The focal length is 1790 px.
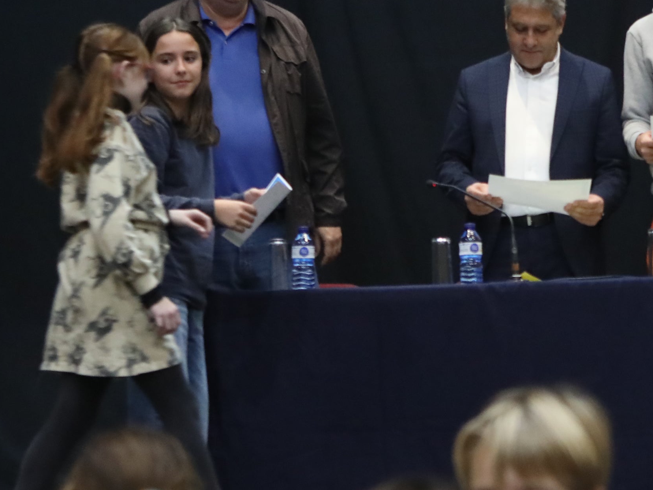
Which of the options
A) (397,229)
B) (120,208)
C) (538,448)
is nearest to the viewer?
(538,448)

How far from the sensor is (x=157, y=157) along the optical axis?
207 inches

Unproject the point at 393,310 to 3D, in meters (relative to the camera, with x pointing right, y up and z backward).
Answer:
(0.19, -0.19, -5.20)

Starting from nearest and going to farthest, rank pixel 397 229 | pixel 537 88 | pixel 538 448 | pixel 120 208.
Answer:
1. pixel 538 448
2. pixel 120 208
3. pixel 537 88
4. pixel 397 229

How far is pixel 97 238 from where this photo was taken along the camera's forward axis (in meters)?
4.95

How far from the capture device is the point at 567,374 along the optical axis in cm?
513

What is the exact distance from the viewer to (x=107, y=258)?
492 cm

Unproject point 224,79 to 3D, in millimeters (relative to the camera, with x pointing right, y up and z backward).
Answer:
(-315, 517, -5722)

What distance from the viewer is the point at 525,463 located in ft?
7.79

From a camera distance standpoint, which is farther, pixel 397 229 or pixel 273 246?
pixel 397 229

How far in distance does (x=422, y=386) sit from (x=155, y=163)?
39.5 inches

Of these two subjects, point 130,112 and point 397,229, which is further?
point 397,229

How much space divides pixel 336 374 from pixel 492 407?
2.72 metres

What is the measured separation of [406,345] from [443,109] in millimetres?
2696

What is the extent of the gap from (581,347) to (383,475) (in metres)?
0.68

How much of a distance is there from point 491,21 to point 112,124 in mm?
3060

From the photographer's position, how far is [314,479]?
17.1ft

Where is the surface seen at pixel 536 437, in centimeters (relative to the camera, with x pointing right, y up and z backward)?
(28, -26, -239)

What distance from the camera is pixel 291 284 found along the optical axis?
550 cm

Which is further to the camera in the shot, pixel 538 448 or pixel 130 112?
pixel 130 112

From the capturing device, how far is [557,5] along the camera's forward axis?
19.0ft

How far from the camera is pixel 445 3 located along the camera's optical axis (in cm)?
772

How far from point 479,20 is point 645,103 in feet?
6.62
